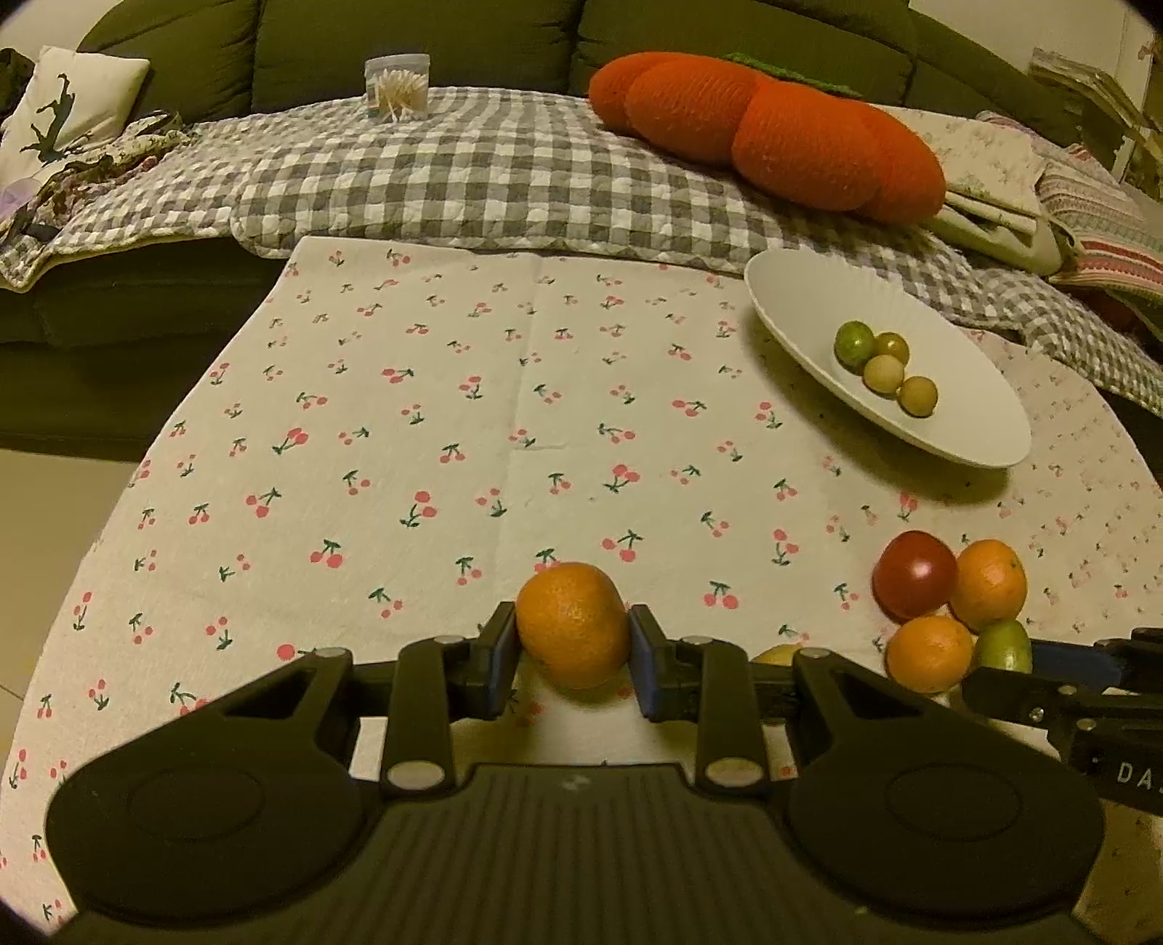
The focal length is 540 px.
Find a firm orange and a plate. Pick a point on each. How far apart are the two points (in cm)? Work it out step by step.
Firm orange: pixel (571, 611), depth ≈ 13.2 cm
Plate: pixel (805, 293), depth ≈ 32.5 cm
Offset in the image plane ≈ 22.5 cm
Depth offset = 32.5 − 13.2 = 19.3 cm
Straight-line distance = √(offset in the image plane² + depth offset²) = √(22.5² + 19.3²) = 29.6 cm
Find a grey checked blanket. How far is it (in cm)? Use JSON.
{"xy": [502, 169], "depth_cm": 35.5}
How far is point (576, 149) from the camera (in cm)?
37.6
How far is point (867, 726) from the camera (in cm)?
6.3
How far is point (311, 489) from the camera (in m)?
0.210
